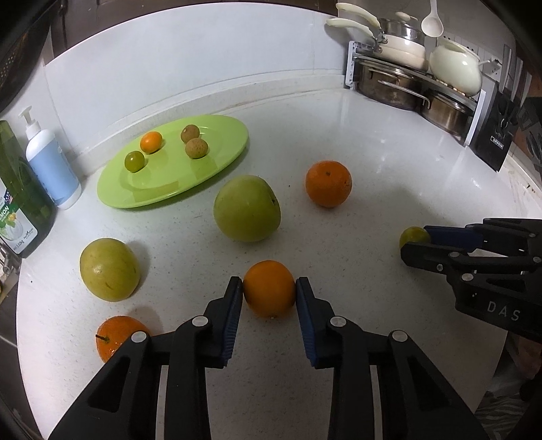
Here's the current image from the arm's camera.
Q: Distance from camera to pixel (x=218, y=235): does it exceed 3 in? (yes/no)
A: Yes
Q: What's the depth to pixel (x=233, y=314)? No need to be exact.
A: Close to 0.09 m.
